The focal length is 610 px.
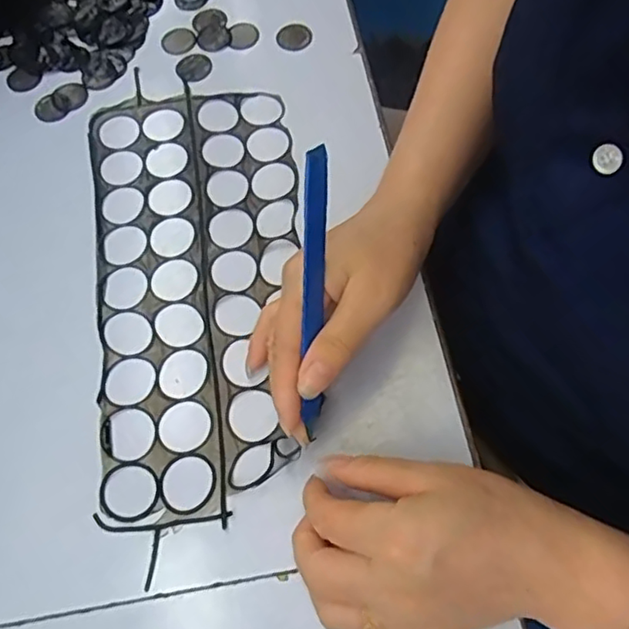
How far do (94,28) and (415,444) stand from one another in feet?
1.353

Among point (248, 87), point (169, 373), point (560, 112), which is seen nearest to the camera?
point (560, 112)

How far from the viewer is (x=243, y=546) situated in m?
0.334

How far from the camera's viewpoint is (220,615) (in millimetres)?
321

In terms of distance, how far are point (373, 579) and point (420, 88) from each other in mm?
276

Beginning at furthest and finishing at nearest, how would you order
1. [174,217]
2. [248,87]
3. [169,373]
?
[248,87]
[174,217]
[169,373]

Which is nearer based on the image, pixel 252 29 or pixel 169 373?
pixel 169 373

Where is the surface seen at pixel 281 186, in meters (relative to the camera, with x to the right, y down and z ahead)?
(-0.023, -0.089, 0.425)

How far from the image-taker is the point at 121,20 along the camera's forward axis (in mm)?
499

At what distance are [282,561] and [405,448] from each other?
9.2 cm

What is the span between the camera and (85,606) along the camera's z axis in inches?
12.82

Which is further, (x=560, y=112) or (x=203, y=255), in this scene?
(x=203, y=255)

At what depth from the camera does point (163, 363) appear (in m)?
0.380

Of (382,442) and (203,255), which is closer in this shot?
(382,442)

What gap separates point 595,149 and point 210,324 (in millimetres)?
242

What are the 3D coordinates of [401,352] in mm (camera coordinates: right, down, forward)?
(52, 23, 370)

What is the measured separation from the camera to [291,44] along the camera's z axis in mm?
481

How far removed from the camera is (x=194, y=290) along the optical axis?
1.305 feet

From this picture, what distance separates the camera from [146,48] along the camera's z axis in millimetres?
489

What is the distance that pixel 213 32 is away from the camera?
0.489 m

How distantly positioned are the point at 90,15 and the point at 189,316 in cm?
28.9

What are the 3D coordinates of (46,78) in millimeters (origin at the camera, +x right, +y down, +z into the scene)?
(-209, -184, 477)

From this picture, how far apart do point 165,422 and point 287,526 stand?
9.5cm
